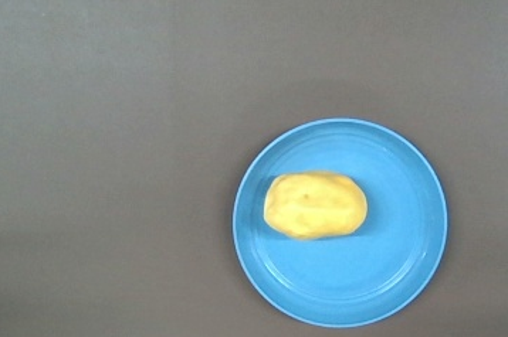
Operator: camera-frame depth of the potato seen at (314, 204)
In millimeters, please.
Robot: 474mm
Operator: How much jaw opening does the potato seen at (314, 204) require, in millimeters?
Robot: 58mm
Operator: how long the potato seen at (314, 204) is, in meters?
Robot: 0.090m
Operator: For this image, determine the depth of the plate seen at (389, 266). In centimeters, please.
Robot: 54.0cm
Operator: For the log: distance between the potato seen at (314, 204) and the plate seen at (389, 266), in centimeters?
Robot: 11.5cm
